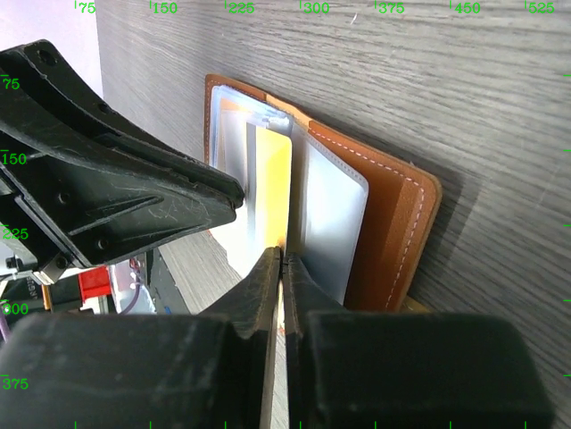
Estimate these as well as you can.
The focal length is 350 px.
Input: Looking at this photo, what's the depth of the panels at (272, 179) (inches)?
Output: 5.8
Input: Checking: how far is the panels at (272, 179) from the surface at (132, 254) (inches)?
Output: 3.4
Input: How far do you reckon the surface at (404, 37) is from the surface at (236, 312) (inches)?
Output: 3.5
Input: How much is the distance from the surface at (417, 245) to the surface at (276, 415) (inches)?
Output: 6.1
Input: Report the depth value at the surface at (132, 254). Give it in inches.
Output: 7.0
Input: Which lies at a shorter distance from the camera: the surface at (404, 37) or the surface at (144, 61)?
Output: surface at (404, 37)
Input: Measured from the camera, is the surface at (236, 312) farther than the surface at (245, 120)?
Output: no
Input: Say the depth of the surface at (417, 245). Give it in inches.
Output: 3.9
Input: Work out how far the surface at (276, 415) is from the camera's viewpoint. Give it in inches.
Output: 8.0
